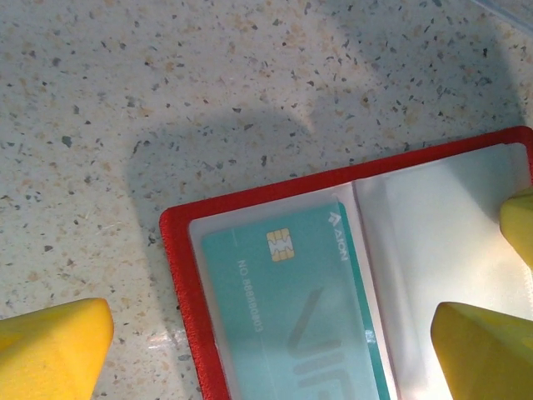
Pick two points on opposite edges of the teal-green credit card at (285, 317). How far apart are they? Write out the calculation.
True size ≈ 5.4 cm
Edge pixels: (224, 332), (365, 299)
Apparent size = √((365 - 224)² + (332 - 299)²) = 145 px
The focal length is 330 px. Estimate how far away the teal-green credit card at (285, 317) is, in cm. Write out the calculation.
Depth = focal length × true size / apparent size = 330 × 5.4 / 145 = 12.3 cm
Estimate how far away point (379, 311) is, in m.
0.12
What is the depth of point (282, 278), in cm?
11.8
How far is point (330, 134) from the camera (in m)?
0.13
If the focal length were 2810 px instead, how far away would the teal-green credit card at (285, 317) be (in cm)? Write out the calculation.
Depth = focal length × true size / apparent size = 2810 × 5.4 / 145 = 104.6 cm
